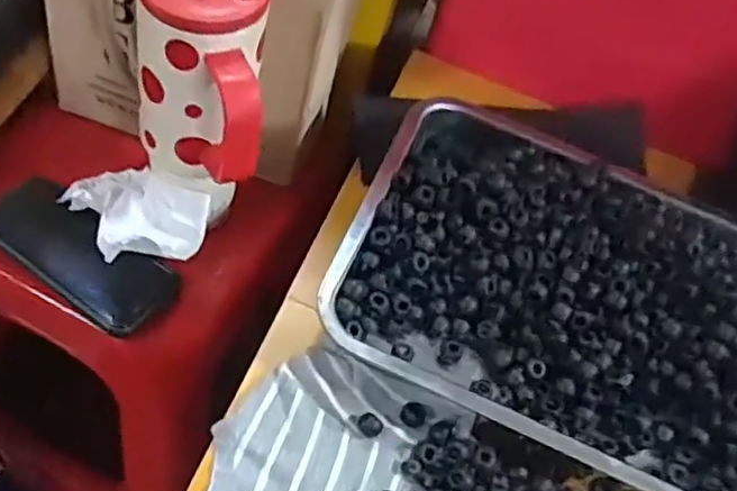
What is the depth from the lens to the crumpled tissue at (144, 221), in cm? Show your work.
Opposite edges: (59, 201), (210, 197)
Physical size parallel to the image plane ≈ 12.2 cm
Size in the image = sqrt((210 - 59)^2 + (201 - 197)^2) = 151 px
Focal length ≈ 760 px
Depth = focal length * physical size / size in the image = 760 * 12.2 / 151 = 61.4 cm
